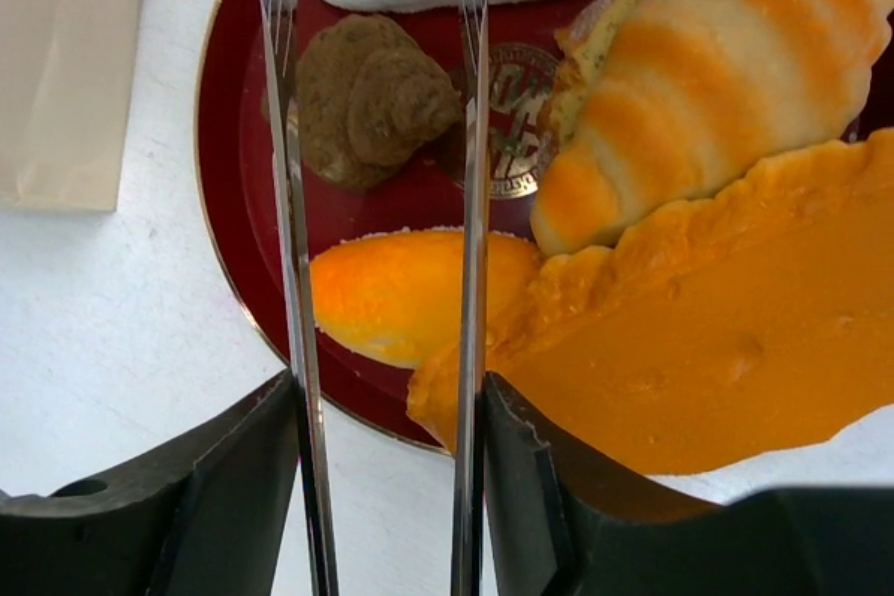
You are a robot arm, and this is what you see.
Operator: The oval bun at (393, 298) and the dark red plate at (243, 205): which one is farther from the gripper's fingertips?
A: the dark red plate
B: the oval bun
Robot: A
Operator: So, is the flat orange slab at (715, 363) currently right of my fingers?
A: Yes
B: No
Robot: A
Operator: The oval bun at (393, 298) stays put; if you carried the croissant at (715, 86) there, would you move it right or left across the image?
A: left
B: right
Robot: A
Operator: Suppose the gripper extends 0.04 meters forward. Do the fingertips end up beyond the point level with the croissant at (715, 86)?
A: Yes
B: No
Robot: B
